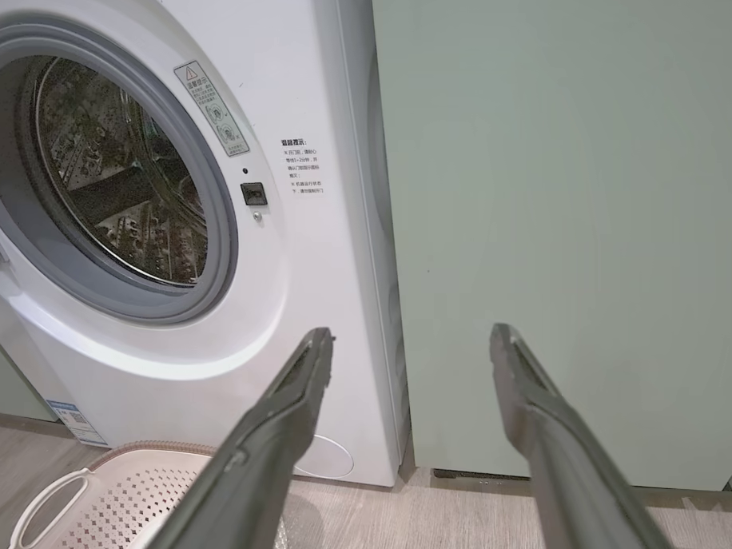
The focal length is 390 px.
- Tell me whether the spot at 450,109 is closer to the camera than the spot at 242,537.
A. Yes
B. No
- B.
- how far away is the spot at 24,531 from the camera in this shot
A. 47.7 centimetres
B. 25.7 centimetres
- A.
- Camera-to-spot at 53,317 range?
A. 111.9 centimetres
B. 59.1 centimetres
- B.
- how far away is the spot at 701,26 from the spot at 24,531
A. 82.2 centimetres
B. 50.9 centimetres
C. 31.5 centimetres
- A.
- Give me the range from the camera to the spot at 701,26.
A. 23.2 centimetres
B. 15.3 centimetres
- A.
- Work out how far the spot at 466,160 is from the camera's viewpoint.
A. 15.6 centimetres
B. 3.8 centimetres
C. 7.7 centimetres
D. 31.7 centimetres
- D.
